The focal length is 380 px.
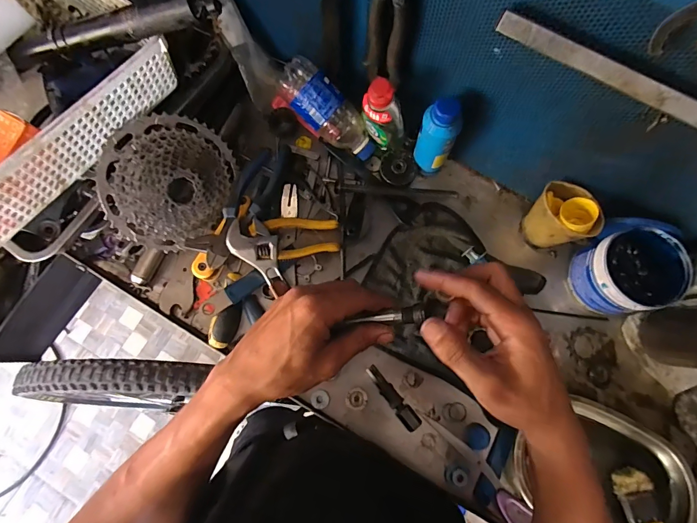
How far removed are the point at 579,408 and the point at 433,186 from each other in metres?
0.362

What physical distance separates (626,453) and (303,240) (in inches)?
20.36

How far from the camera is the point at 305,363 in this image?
0.287 m

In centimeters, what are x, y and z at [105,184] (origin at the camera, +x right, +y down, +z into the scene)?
(-29.3, -9.2, 45.6)

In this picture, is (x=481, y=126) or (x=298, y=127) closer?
(x=481, y=126)

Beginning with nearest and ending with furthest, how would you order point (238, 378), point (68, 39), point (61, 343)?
point (238, 378) → point (68, 39) → point (61, 343)

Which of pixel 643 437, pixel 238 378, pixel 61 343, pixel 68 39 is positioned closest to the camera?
pixel 238 378

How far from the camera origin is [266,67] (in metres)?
0.580

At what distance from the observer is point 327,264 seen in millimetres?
554

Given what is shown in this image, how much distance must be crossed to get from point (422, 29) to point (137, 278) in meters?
0.487

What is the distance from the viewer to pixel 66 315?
2.527 feet

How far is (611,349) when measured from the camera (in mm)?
525

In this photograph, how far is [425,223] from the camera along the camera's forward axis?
565mm

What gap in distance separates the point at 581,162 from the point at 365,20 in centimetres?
31.5

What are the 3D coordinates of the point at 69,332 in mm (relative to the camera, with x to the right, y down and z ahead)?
(-986, 251, 1337)

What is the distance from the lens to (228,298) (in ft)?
1.684

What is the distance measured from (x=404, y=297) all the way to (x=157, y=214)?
34.9 cm

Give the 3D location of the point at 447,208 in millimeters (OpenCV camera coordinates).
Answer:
(149, -79, 571)

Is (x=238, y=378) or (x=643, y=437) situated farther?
(x=643, y=437)

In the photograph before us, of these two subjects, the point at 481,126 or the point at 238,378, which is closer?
the point at 238,378

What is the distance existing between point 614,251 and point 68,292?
0.957m

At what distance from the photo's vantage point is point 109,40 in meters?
0.412

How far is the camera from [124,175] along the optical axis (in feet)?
1.508
